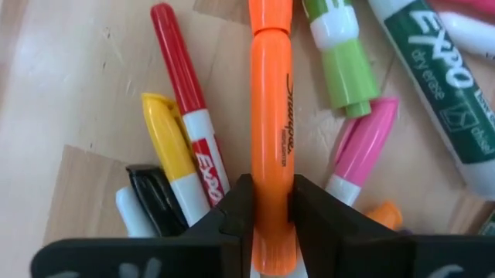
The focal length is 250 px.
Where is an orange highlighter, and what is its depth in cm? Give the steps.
Location: (272, 116)
Edges: (251, 137), (293, 137)
Size in pixels = 293 - 251 = 42 px
Real size ~ 1.6 cm
Distance = focal length * real size / size in pixels = 250 * 1.6 / 42 = 9.5 cm
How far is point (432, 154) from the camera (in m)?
0.11
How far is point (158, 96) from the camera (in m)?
0.10
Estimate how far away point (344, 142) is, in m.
0.11
